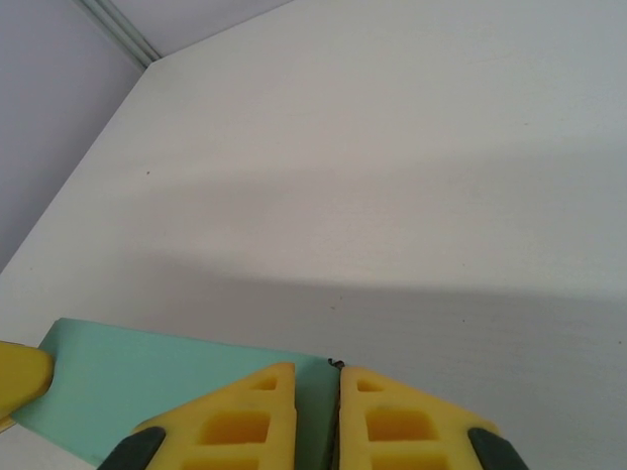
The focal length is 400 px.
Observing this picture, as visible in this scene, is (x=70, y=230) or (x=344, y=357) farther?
(x=70, y=230)

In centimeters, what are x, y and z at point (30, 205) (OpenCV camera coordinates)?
(-43.7, -4.6, 60.3)

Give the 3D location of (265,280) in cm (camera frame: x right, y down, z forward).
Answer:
(-3.3, 3.1, 26.5)

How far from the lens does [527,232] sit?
189 mm

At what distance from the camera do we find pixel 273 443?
2.36 inches

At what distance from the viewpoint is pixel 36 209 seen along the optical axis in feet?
2.000

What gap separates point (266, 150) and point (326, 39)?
15.0cm

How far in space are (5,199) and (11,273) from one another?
0.416 feet

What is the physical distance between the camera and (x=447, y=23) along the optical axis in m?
0.311

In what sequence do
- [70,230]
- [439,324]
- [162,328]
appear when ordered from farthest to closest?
1. [70,230]
2. [162,328]
3. [439,324]

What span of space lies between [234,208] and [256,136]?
0.085 m

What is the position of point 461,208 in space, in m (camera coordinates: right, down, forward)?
(0.081, -0.015, 0.215)

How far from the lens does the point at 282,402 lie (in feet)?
0.237

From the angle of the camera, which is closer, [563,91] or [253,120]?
[563,91]

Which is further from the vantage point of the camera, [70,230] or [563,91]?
[70,230]

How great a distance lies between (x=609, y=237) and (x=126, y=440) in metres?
0.193

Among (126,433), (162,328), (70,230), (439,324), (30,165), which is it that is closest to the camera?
(126,433)

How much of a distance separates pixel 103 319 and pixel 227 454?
1.108 feet

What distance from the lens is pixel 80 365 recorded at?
0.497 feet

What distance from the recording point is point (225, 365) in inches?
4.53

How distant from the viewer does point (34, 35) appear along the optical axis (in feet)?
1.973

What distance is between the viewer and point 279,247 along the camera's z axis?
276 millimetres

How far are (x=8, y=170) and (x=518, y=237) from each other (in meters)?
0.685
